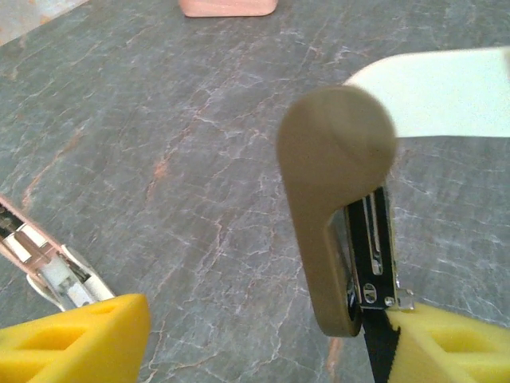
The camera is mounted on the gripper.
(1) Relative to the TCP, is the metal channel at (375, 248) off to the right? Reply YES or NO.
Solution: YES
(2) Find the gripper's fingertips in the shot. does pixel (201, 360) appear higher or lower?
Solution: lower
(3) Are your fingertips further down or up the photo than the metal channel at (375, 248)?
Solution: down
